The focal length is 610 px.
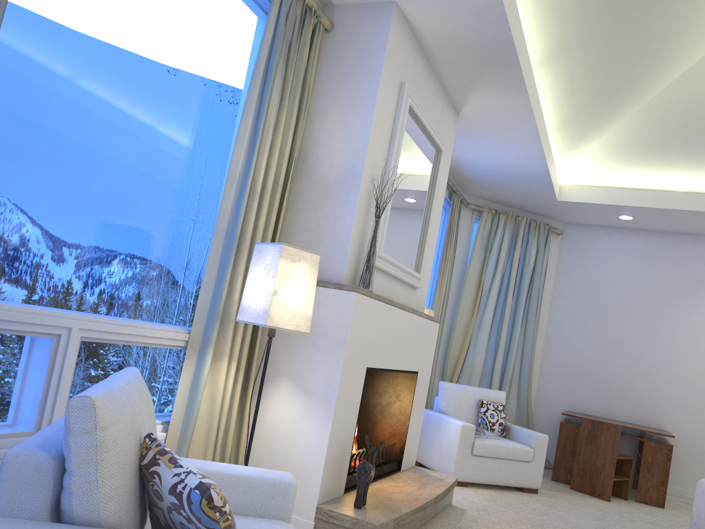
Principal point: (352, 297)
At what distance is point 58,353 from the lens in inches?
74.6

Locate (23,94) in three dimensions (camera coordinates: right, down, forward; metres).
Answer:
(-0.94, -0.58, 1.74)

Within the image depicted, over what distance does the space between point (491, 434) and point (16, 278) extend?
3.65 m

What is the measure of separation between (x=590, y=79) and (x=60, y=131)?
11.7ft

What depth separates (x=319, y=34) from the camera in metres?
2.91

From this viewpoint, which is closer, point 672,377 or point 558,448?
point 558,448

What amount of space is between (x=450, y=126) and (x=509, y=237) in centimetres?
231

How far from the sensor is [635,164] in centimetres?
531

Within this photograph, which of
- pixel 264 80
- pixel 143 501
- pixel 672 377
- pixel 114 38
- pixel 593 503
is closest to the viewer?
pixel 143 501

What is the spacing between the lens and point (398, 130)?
306cm

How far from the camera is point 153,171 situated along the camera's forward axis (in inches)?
88.3

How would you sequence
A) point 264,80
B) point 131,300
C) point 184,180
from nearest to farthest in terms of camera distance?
point 131,300, point 184,180, point 264,80

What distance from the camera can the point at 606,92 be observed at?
446 cm

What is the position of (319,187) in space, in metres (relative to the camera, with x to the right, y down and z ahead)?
(-0.16, -0.52, 2.90)

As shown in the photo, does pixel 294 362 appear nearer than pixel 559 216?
Yes

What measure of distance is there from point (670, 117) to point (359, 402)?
3.73 meters

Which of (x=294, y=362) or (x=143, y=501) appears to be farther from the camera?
(x=294, y=362)

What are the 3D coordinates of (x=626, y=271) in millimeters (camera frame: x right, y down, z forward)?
(2736, -261, 6080)

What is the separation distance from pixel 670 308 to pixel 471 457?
2.85 meters

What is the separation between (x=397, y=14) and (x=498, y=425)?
10.5 feet

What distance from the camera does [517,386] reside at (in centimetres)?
607

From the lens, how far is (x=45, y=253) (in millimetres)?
1877

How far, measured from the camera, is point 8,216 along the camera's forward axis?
1.75m
